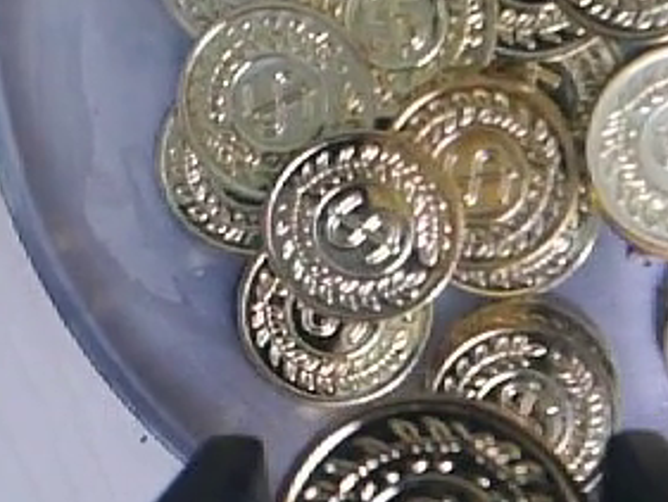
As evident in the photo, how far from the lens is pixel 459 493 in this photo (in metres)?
0.122

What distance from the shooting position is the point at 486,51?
0.630ft

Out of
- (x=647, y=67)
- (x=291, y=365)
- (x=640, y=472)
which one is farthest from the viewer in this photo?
(x=291, y=365)

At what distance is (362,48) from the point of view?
195 millimetres

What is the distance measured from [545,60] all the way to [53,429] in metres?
0.112

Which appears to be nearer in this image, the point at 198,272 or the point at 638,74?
the point at 638,74

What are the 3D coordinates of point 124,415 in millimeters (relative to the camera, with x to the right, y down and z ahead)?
(-38, 30, 221)

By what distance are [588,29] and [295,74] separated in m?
0.049

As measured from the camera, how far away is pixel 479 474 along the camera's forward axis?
0.398 ft

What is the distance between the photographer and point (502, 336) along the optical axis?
20.3cm

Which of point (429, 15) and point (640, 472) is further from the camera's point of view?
point (429, 15)

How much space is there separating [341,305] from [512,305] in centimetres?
3.0

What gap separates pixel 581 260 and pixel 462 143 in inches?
1.15

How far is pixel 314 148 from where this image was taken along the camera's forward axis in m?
0.196

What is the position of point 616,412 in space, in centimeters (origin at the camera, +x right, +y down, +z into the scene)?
(4.9, 2.8, 20.3)

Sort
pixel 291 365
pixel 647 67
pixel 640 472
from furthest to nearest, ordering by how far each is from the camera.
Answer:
pixel 291 365 > pixel 647 67 > pixel 640 472

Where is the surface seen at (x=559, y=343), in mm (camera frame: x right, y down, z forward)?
(39, 16, 202)

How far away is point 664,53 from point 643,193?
23 millimetres

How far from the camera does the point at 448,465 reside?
122 mm

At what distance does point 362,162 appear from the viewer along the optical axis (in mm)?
196

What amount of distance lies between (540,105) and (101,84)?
0.246 feet

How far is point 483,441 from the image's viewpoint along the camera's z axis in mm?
121
